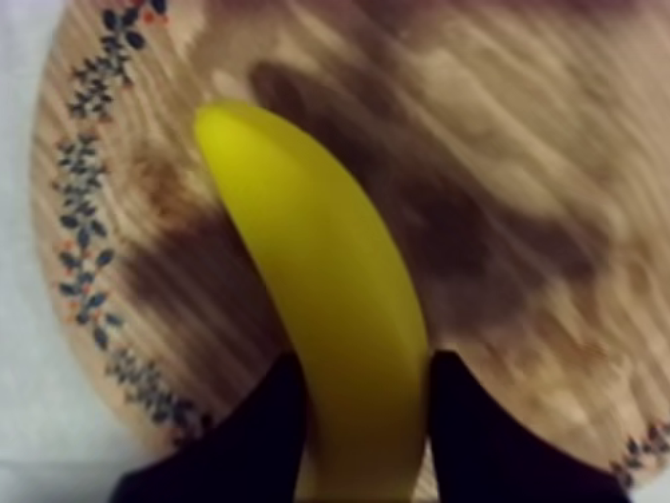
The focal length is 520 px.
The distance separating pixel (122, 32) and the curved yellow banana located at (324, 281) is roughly 102 millimeters.
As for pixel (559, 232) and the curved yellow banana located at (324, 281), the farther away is pixel (559, 232).
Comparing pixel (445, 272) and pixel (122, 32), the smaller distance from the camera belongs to pixel (122, 32).
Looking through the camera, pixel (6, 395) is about 191 millimeters away.
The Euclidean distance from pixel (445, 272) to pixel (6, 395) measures 193 millimeters.
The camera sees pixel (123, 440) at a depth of 194 millimeters.
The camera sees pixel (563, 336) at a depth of 175 millimeters.
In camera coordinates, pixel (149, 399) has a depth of 178 millimeters.
